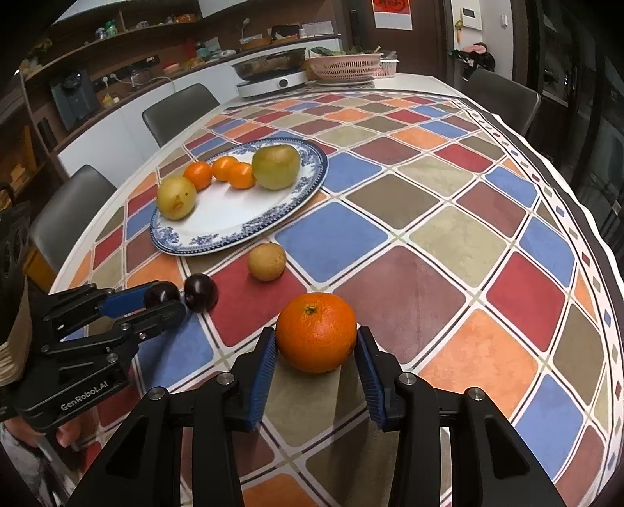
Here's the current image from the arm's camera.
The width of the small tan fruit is 2.7 centimeters.
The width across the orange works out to 3.8 centimeters.
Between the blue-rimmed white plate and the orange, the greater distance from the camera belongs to the blue-rimmed white plate.
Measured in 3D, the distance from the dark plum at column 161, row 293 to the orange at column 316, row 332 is 11.5 centimeters.
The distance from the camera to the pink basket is 49.4 centimeters.
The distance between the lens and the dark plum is 14.1 centimeters.
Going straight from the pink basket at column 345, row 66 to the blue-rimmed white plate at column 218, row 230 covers 62.8 centimeters.
